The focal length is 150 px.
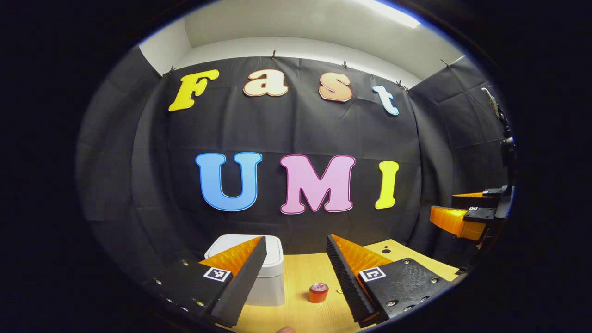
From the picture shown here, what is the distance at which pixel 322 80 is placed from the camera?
2.298ft

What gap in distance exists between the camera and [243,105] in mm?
657

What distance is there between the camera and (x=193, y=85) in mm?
594

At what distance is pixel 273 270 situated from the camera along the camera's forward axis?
11.78 inches

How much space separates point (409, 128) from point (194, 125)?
4.249 feet

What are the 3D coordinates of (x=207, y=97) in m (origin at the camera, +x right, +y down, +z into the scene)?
(-0.482, -0.446, 0.622)

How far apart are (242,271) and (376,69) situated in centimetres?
135.0

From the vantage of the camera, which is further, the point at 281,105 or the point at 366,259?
the point at 281,105

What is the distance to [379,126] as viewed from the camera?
0.717m

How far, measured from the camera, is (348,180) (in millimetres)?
683

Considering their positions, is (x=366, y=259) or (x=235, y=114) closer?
(x=366, y=259)

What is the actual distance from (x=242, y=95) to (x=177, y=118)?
0.409m

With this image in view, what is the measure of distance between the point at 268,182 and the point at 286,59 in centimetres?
86.8

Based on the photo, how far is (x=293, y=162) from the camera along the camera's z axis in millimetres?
669

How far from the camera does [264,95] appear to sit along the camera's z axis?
0.670 metres

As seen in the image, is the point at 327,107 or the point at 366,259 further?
the point at 327,107

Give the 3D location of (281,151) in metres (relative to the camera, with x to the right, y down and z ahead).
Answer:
(-0.062, -0.092, 0.670)

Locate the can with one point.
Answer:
[318,292]
